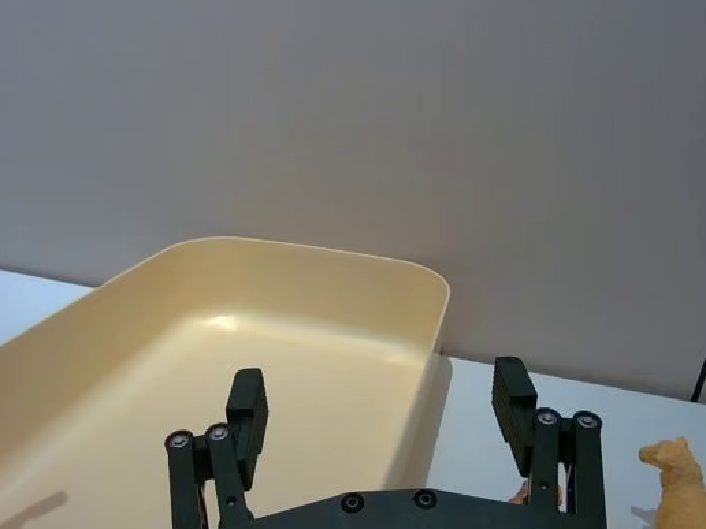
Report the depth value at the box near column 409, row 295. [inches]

Estimated at 17.1 in.

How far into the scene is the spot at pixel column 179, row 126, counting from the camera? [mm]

452 mm, roughly.

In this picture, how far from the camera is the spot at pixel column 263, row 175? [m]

About 0.447 m from the camera.

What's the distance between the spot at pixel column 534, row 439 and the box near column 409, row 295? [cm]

About 28.8 cm.

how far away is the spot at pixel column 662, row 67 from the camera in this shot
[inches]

Approximately 12.5 in.

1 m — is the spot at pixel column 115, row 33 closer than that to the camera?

Yes.

